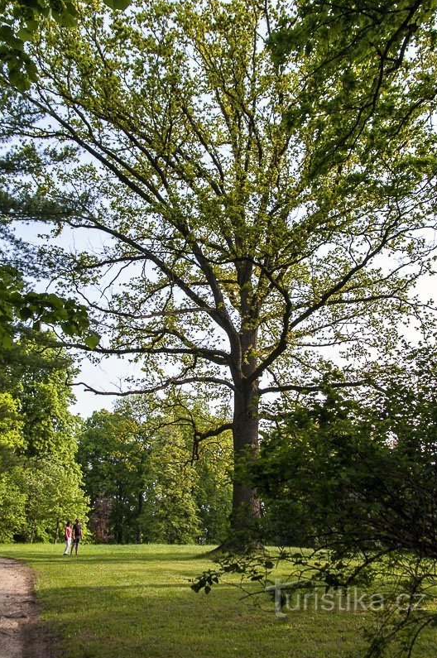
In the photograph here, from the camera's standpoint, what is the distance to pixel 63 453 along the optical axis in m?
38.1

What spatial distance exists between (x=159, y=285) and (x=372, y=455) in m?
14.3

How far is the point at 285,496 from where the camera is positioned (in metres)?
4.24

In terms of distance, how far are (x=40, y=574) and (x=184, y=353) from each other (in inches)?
311

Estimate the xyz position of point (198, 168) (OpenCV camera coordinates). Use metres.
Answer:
(-0.63, -4.99, 15.66)

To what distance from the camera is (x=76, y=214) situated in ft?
48.4

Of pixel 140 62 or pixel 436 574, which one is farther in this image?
pixel 140 62

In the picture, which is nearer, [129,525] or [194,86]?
[194,86]

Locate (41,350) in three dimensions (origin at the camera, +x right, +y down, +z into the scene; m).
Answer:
(-5.59, 0.68, 16.03)

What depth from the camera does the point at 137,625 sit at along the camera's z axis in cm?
807

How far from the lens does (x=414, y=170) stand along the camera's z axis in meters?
10.3

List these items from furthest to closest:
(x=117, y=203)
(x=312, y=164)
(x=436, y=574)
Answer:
(x=117, y=203)
(x=312, y=164)
(x=436, y=574)

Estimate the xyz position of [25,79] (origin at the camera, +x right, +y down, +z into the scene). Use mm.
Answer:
(-1579, -2043, 4106)

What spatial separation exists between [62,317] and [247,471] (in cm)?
219

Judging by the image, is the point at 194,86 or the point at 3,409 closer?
the point at 194,86

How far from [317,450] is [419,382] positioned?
1.33 meters

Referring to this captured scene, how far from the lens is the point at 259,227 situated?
11.5 metres

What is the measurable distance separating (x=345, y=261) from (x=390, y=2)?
10.4 m

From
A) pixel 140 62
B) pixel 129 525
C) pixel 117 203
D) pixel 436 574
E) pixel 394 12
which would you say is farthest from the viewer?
pixel 129 525

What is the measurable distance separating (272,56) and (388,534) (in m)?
5.39

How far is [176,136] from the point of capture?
51.0 feet

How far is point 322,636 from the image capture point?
23.0 feet

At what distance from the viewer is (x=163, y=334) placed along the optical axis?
57.5 feet
